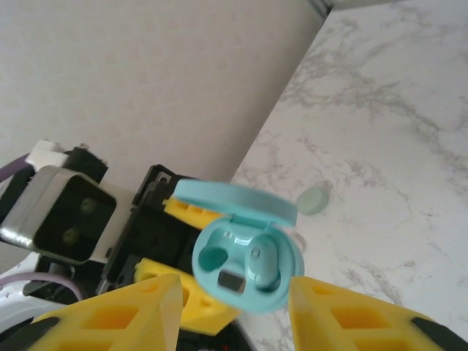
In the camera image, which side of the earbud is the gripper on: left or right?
left
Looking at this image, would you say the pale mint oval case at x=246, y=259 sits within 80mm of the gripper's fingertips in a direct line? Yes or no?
yes
